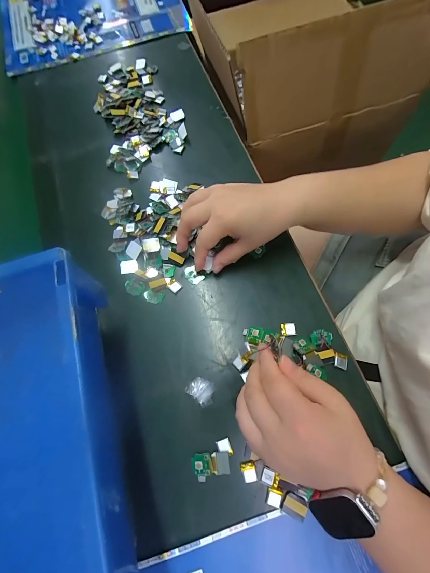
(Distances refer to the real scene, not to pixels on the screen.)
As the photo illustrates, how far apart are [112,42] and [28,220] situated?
1.269 ft

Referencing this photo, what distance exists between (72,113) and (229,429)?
0.567 metres

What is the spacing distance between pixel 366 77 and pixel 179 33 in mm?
370

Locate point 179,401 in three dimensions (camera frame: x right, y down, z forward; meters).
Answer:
(-0.039, 0.130, 0.279)

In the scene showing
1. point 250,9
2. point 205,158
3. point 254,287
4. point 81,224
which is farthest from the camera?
point 250,9

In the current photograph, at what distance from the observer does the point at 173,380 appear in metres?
0.287

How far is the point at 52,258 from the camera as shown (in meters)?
0.212

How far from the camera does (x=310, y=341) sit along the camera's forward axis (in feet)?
0.951

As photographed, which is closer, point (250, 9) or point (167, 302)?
point (167, 302)

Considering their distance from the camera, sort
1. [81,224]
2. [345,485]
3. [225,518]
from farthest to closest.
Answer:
[81,224]
[225,518]
[345,485]

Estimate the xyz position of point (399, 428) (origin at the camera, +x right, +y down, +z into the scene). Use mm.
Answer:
(197, 153, 255)

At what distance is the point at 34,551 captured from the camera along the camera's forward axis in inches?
7.57

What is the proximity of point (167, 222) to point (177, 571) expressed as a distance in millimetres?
371

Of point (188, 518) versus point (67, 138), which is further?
point (67, 138)

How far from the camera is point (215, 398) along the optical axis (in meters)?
0.280

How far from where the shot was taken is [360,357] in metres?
0.325

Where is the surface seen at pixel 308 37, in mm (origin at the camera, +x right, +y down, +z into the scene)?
(138, -360, 384)

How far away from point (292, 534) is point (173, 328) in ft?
0.784

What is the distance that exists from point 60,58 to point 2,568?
754 millimetres

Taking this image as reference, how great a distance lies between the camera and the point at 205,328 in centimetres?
31.3

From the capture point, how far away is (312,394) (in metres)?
0.204

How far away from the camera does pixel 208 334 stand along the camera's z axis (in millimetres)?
310
